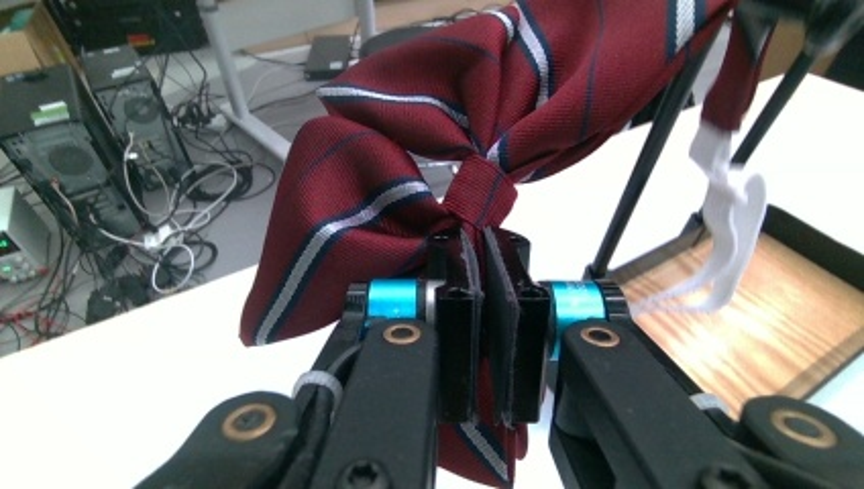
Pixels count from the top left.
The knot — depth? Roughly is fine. 4 inches
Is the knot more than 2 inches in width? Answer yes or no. No
